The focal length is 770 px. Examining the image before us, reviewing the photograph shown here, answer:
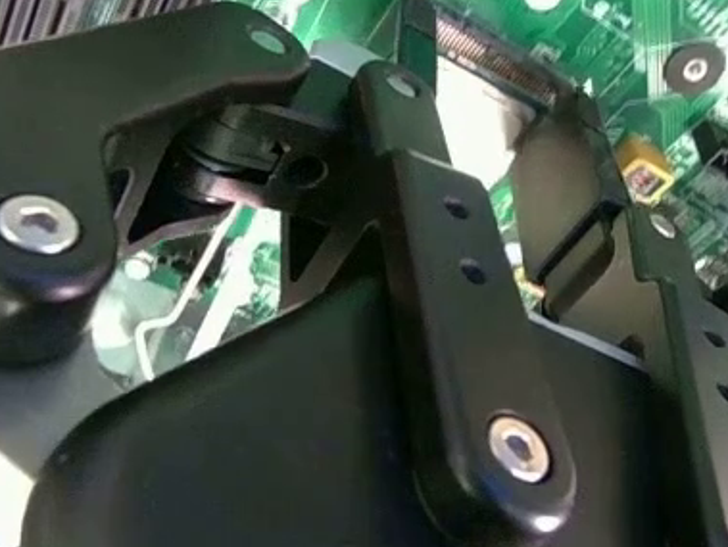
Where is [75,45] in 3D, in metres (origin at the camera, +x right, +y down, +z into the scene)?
(-0.033, -0.026, 0.088)

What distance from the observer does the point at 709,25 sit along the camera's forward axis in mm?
143

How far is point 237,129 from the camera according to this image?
10.5cm

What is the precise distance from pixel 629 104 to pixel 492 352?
0.339 ft

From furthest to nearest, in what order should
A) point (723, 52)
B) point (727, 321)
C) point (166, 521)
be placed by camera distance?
point (723, 52)
point (727, 321)
point (166, 521)

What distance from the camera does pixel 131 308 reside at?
228mm

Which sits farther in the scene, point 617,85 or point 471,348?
point 617,85

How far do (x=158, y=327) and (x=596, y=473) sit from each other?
0.16 metres

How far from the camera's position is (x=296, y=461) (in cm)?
6.5

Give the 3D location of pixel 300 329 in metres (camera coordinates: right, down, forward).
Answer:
(-0.006, 0.005, 0.076)

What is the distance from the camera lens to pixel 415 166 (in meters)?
0.09

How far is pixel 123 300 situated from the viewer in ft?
0.75

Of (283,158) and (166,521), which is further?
(283,158)

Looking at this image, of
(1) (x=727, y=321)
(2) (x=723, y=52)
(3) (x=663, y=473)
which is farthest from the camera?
(2) (x=723, y=52)

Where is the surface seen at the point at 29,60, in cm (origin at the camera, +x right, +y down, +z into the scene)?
(-3.6, -2.3, 8.3)

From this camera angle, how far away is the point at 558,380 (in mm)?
86

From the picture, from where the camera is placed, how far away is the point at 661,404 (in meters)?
0.09

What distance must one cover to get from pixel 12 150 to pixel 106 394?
0.02 meters

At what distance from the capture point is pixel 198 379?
6.7 centimetres

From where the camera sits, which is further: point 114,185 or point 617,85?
point 617,85

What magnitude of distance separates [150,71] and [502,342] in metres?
0.05
